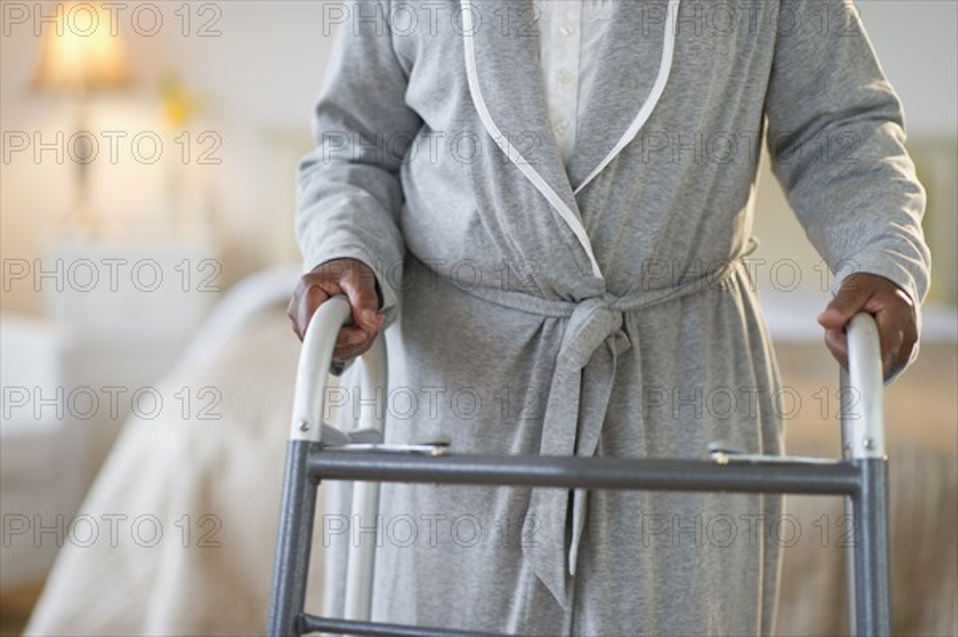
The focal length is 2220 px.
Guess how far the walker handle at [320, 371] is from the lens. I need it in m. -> Approx. 1.75 metres
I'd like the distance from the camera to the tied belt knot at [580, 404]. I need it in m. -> Approx. 1.98 metres
